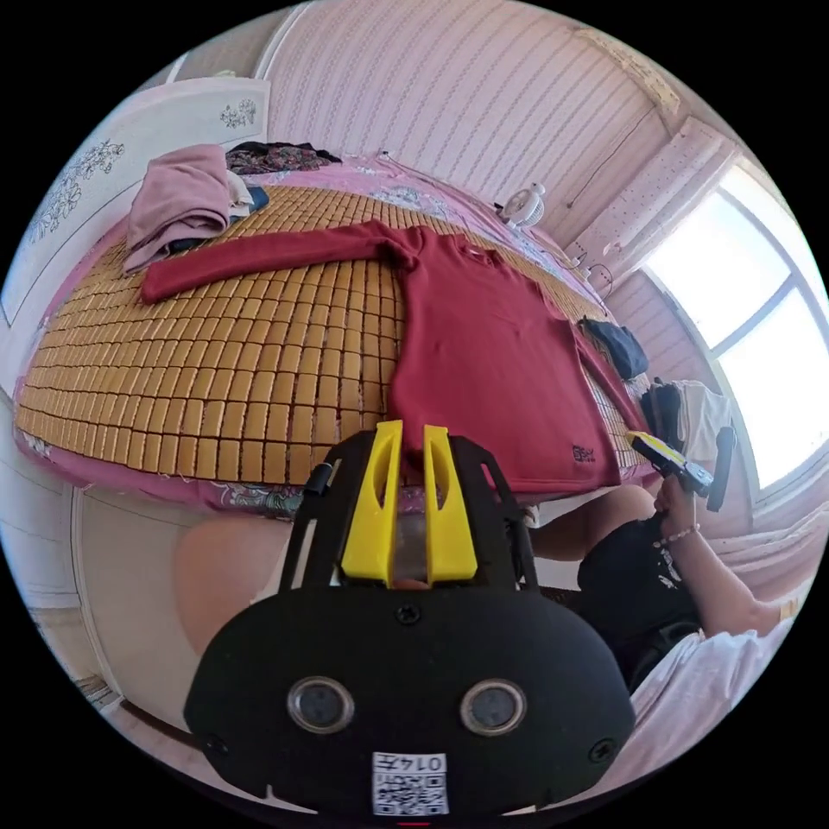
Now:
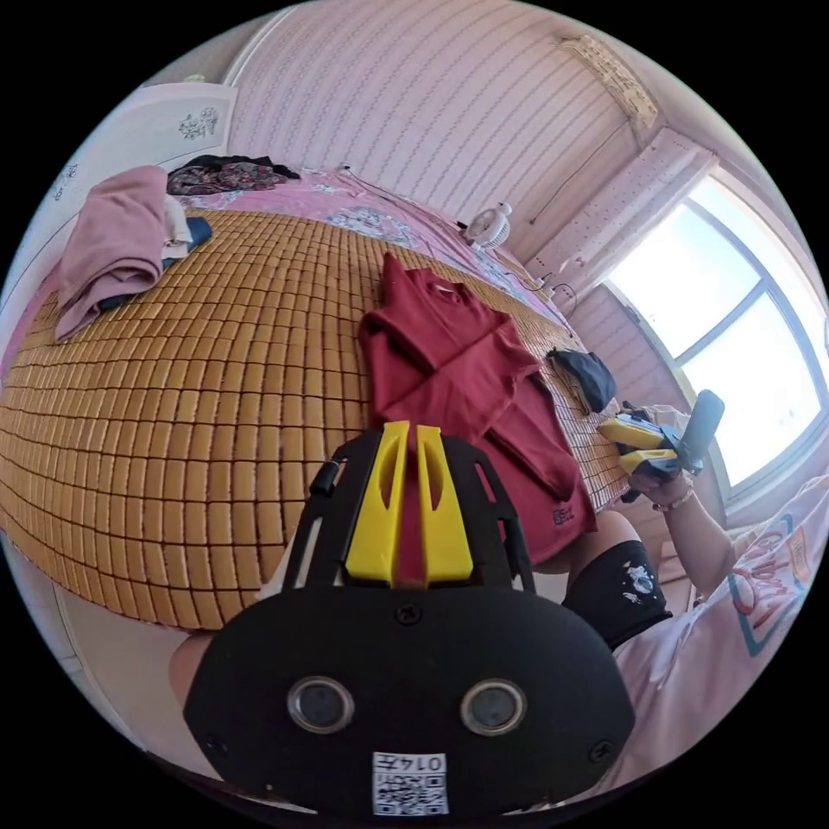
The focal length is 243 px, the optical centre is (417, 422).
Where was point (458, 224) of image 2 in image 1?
[494, 205]
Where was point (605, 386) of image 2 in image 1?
[636, 358]
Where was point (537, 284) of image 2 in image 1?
[573, 263]
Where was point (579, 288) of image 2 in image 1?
[617, 273]
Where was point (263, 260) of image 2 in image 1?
[315, 220]
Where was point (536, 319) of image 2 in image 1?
[570, 292]
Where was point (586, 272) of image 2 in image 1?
[624, 256]
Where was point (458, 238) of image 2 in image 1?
[495, 217]
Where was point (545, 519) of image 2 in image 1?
[564, 451]
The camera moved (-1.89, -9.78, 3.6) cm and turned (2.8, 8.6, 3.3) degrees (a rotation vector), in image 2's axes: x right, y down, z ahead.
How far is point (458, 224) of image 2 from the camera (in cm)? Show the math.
Match in image 1: (494, 205)
Lens distortion: too large to triangulate
Depth by eye ≈ 115.7 cm
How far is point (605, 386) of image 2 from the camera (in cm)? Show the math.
Match in image 1: (636, 358)
Lens distortion: too large to triangulate
Depth by eye ≈ 65.1 cm
